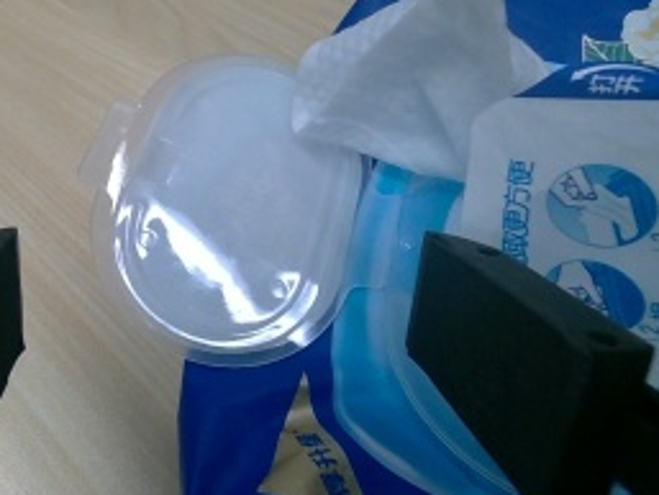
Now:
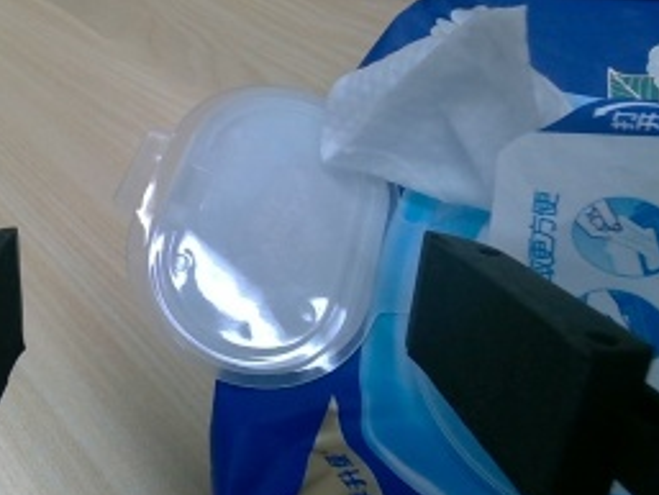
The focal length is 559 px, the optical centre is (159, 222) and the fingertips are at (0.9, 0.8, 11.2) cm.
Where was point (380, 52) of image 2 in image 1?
[353, 19]
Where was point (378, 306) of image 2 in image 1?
[351, 280]
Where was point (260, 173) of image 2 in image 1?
[230, 145]
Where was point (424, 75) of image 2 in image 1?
[398, 40]
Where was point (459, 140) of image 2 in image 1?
[433, 109]
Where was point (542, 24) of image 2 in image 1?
out of view
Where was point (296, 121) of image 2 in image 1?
[266, 91]
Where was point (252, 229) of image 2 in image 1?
[222, 203]
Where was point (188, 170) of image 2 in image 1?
[155, 143]
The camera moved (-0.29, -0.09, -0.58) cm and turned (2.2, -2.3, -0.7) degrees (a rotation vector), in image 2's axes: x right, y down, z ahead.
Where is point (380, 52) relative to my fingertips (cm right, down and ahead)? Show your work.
Match in image 1: (353, 19)
Lens distortion: small
Without the rotation = (353, 19) rotated by (-2.2, 2.3, 0.7) degrees = (378, 43)
Parallax in y = 43 − 52 = -9 px, too small to triangulate
Depth by eye ≈ 16.6 cm
Right of the camera = (x − centre x) × depth / focal length = (380 − 159) × 16.6 / 559 = 6.6 cm
Down from the camera = (y − centre y) × depth / focal length = (52 − 222) × 16.6 / 559 = -5.0 cm
Offset = (right, down, depth) − fingertips = (6.6, -5.0, 16.6) − (0.9, 0.8, 11.2) = (5.7, -5.8, 5.4) cm
Between the fingers? no
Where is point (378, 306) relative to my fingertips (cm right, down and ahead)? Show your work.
Match in image 1: (351, 280)
Lens distortion: small
Without the rotation = (351, 280) rotated by (-2.2, 2.3, 0.7) degrees = (377, 305)
Parallax in x = 377 − 378 = -1 px, too small to triangulate
Depth by eye ≈ 13.7 cm
Right of the camera = (x − centre x) × depth / focal length = (378 − 159) × 13.7 / 559 = 5.4 cm
Down from the camera = (y − centre y) × depth / focal length = (306 − 222) × 13.7 / 559 = 2.1 cm
Offset = (right, down, depth) − fingertips = (5.4, 2.1, 13.7) − (0.9, 0.8, 11.2) = (4.5, 1.3, 2.5) cm
Between the fingers? no
